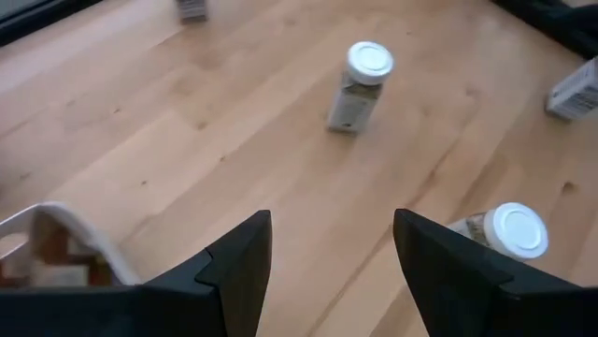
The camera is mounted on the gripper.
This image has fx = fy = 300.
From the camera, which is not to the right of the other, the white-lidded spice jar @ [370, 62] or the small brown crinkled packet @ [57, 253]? The small brown crinkled packet
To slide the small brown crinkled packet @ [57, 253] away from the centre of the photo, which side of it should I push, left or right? Right
